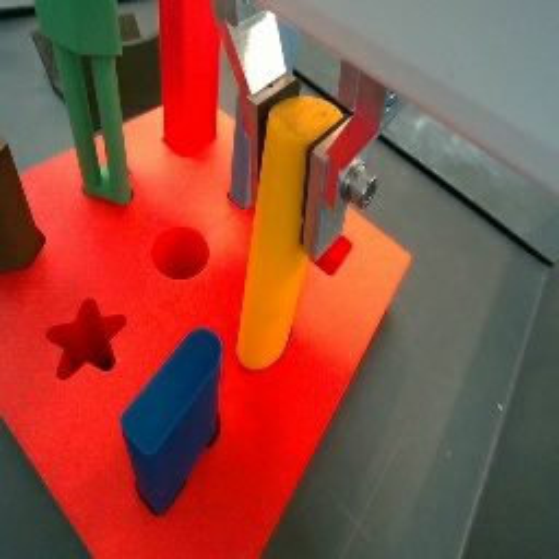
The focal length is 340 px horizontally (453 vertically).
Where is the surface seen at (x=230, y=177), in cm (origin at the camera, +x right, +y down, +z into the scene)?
(-3.3, -6.0, 26.4)

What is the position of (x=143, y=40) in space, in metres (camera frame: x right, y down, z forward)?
(-0.132, -0.184, 0.344)

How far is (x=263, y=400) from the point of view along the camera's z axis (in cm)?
17.5

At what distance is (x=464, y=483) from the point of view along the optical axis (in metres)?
0.224

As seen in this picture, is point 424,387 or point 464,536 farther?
point 424,387

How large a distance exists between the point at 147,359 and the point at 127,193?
0.096m

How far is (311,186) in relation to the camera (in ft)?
0.385

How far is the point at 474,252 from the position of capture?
0.354 m

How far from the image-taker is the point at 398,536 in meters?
0.200

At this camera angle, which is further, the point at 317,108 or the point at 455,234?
the point at 455,234

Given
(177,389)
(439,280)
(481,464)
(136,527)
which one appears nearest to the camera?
(177,389)

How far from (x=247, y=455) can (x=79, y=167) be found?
0.567 feet

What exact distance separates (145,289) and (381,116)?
0.495 ft

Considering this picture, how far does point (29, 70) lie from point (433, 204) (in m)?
0.472

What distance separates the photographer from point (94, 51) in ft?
0.558

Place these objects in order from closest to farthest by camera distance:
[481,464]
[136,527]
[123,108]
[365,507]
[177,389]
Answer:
[177,389]
[136,527]
[365,507]
[481,464]
[123,108]

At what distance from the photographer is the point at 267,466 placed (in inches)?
6.26

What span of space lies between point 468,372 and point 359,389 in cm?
9.8

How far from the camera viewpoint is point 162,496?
130 millimetres

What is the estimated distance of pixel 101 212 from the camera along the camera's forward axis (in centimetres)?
22.2

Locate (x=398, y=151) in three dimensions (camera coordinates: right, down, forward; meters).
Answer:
(0.159, -0.124, 0.431)

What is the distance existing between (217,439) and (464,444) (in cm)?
18.1

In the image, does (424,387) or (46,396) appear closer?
(46,396)
